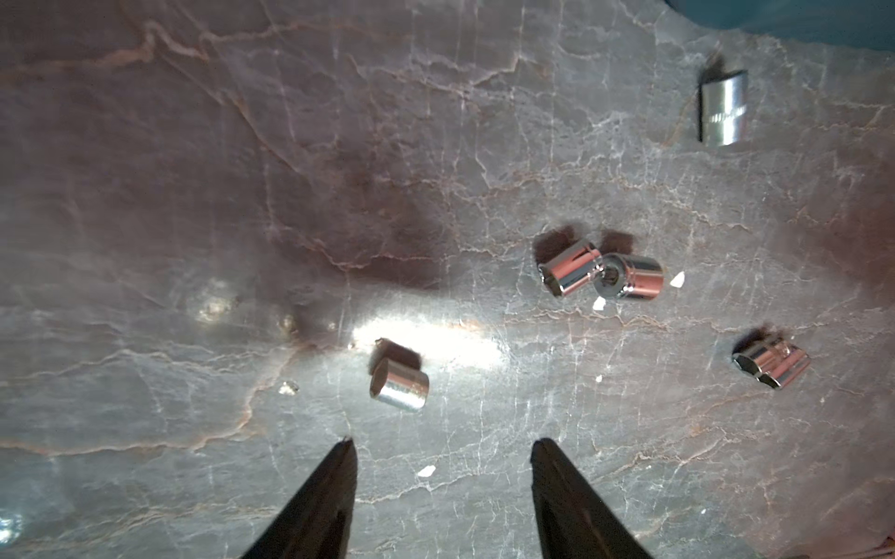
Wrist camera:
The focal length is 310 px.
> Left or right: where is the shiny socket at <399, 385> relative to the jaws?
left
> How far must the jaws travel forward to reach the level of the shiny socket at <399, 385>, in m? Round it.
0.03 m
